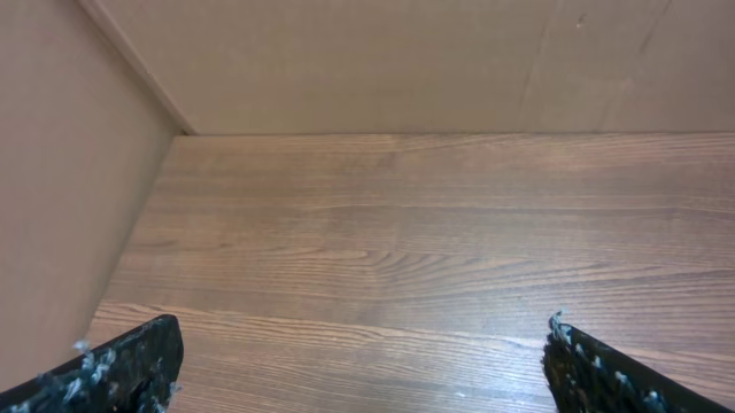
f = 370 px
The distance between the lens and pixel 716,375 is 479 millimeters.
Judging by eye, pixel 496,378 is 515 millimeters from the camera.
Pixel 103,36 and pixel 169,379 sit about 819 millimeters from each other.
The image puts pixel 169,379 at a depth of 89 millimeters.
Measured in 3D, the distance from pixel 496,378 to pixel 324,249 is 332 millimeters.
The vector from pixel 200,95 to pixel 110,369 has a length of 769 millimeters.
The distance between the lens and pixel 103,36 is 680 millimeters.
